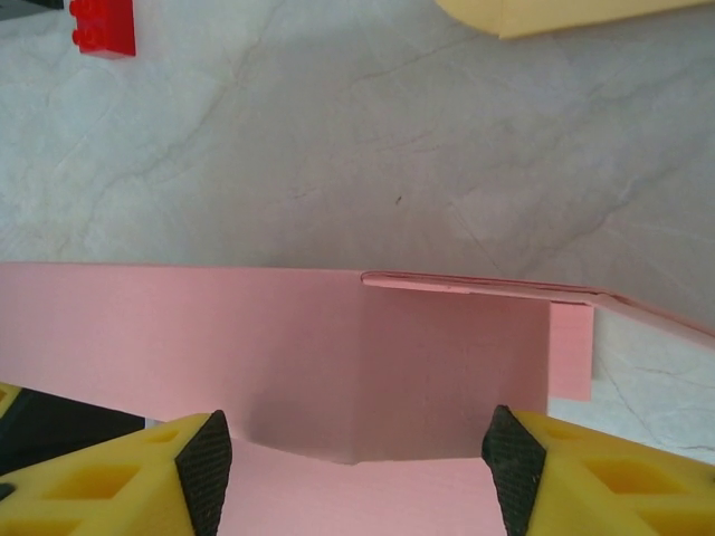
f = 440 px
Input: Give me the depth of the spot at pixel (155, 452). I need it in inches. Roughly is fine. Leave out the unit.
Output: 3
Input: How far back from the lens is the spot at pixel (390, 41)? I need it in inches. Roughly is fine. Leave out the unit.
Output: 7
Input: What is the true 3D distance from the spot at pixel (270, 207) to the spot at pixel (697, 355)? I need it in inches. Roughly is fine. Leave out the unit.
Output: 8
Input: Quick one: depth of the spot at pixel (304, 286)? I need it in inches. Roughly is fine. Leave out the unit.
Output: 4
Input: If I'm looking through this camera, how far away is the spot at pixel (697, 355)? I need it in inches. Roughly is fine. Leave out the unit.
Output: 6
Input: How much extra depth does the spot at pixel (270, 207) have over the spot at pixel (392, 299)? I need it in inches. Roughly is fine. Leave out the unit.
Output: 6
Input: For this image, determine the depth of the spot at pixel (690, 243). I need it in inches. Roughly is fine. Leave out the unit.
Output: 5
